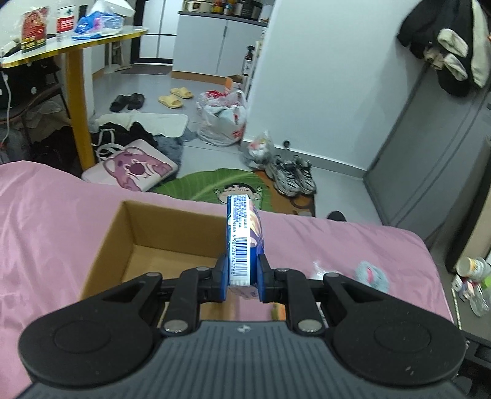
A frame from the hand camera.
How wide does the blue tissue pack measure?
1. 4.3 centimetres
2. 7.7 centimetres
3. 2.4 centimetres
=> 3. 2.4 centimetres
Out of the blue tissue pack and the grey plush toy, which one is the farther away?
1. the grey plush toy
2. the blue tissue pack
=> 1. the grey plush toy
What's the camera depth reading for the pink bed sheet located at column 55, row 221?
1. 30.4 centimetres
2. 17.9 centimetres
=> 1. 30.4 centimetres
